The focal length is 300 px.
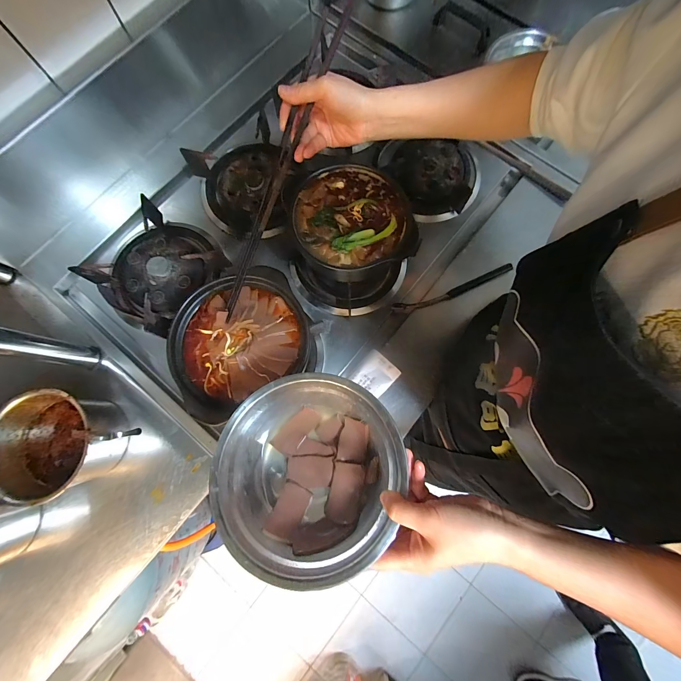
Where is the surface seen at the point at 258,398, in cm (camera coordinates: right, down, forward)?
(-9.1, 6.4, 33.6)

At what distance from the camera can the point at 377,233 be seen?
1.443 feet

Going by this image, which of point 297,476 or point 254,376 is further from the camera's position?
point 254,376

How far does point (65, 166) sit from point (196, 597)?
4.800ft

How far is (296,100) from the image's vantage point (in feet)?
1.18

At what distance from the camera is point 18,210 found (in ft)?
2.06

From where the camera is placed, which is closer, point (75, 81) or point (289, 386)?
point (289, 386)

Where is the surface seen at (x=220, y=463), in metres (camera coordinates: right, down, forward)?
(-0.124, 0.127, 0.313)

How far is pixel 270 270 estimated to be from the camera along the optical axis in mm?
452

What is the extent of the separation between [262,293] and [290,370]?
126mm

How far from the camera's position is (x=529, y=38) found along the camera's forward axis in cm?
62.1

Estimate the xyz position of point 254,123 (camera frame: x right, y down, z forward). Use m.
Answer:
(-0.184, -0.465, 0.649)

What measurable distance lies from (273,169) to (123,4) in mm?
320

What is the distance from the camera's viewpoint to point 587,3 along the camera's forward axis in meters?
0.74

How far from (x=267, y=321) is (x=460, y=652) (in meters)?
1.47

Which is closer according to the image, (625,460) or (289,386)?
(625,460)

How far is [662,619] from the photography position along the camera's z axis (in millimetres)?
230

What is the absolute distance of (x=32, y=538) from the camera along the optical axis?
1.668 feet

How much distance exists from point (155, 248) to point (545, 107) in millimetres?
616

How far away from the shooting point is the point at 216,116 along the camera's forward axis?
667 mm

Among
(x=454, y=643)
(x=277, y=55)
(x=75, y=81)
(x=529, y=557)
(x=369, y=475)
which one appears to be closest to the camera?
(x=529, y=557)

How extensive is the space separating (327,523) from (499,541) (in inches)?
6.53

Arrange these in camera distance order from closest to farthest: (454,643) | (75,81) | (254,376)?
(254,376) → (75,81) → (454,643)
